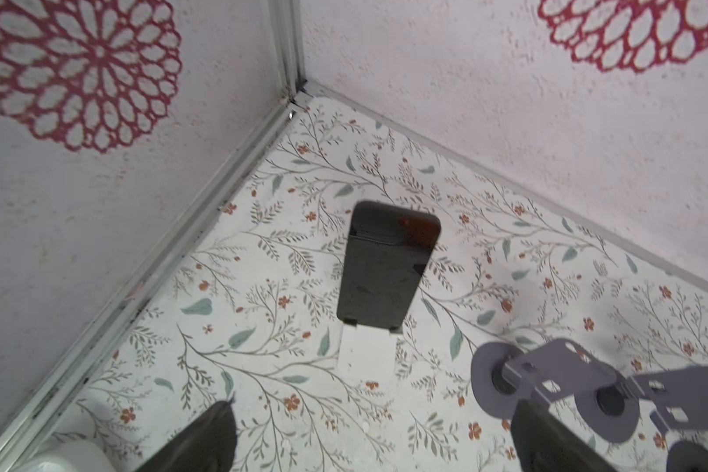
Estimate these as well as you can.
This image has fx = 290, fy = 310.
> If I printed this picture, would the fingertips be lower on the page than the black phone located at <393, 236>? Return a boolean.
True
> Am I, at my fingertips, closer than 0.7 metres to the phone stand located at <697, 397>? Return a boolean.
True
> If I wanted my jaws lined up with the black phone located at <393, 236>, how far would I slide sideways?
Right by 0.008 metres
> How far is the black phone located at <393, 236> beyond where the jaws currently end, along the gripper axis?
0.151 metres
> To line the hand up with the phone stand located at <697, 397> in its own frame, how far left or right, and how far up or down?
Right by 0.300 metres, down by 0.156 metres
